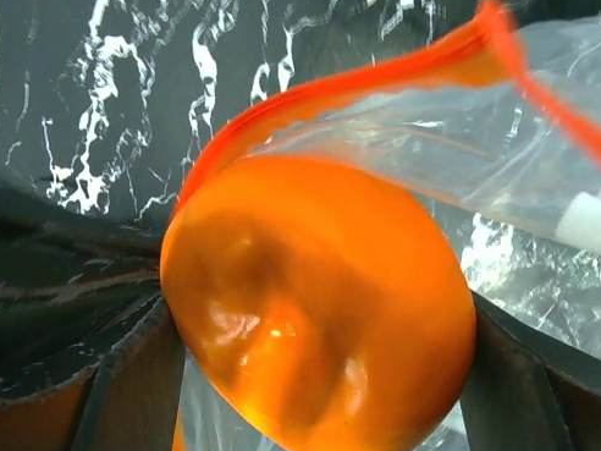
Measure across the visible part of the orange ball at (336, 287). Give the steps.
True span ≈ 6.7 cm
Endpoints: (225, 399), (421, 204)
Apparent span = √((421 − 225)² + (399 − 204)²) = 276 px
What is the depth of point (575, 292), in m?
0.263
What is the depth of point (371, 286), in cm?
9.8
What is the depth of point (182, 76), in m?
0.333
